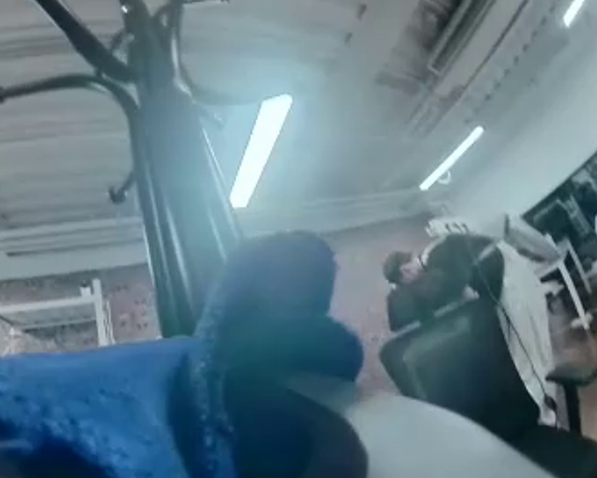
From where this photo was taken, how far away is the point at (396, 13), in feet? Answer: Approximately 5.6 feet.
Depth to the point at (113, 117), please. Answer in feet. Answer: Approximately 5.3 feet.
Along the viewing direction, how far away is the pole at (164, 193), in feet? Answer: Approximately 0.4 feet.
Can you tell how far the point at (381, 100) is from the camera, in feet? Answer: Approximately 9.6 feet.
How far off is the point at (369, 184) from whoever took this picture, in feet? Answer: Approximately 13.8 feet.
